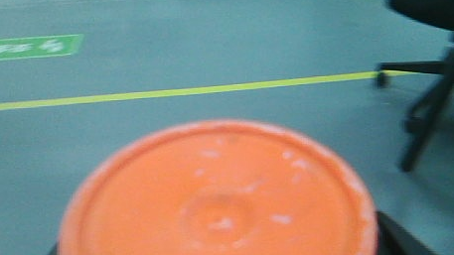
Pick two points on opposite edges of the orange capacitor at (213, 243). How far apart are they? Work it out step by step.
True size ≈ 4.8 cm
Opposite edges: (59, 243), (377, 243)
Size in the image = 377 − 59 = 318 px
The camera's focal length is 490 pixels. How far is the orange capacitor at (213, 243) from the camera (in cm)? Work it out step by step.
Distance from the camera = focal length × true size / size in the image = 490 × 4.8 / 318 = 7.4 cm
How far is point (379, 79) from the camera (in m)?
2.148
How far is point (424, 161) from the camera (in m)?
1.696
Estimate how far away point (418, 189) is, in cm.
157.7
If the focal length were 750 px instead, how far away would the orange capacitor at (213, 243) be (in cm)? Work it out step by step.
Distance from the camera = focal length × true size / size in the image = 750 × 4.8 / 318 = 11.3 cm
